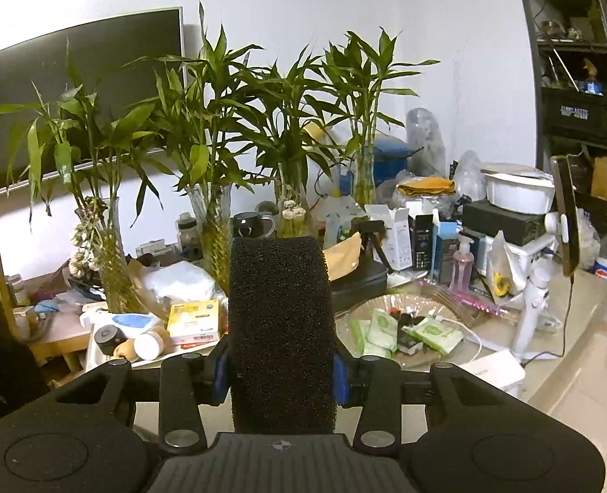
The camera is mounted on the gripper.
Q: how far apart pixel [448, 335] and the pump bottle near [462, 266]
A: 0.110 meters B: 0.511 meters C: 1.102 meters D: 0.237 meters
A: D: 0.237 meters
Q: camera to pixel [48, 271] distance pls
A: 0.984 meters B: 0.690 meters
A: A: 0.984 meters
Q: How much distance separates the camera from the pump bottle near [462, 266]?
A: 0.353 meters B: 0.708 meters
A: B: 0.708 meters
Q: Let me know the depth of pixel [384, 55].
A: 0.734 meters B: 0.166 meters C: 0.350 meters
A: A: 0.734 meters
Q: For pixel [348, 64] and pixel [183, 133], which is farther from the camera?
A: pixel [348, 64] B: pixel [183, 133]
A: A: pixel [348, 64]
Q: How far away does pixel [126, 381] sit from the point where this was shot?
A: 0.024 meters B: 0.080 meters C: 0.044 meters D: 0.013 meters
A: B: 0.080 meters
